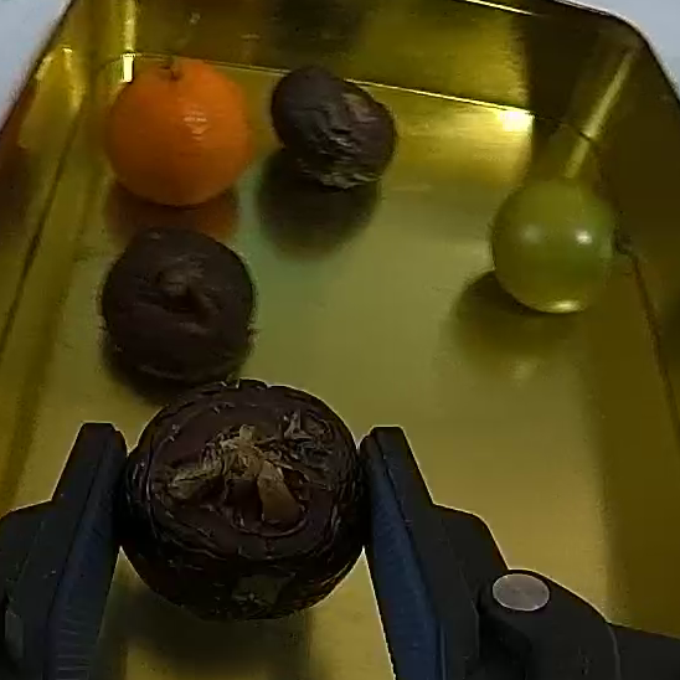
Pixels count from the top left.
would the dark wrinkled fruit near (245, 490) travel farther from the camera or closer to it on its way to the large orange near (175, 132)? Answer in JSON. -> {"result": "farther"}
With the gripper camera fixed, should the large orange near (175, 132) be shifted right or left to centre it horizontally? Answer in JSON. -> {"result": "right"}
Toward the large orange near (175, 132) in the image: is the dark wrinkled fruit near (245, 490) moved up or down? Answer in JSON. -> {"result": "up"}
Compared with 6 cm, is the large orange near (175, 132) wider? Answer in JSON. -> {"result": false}
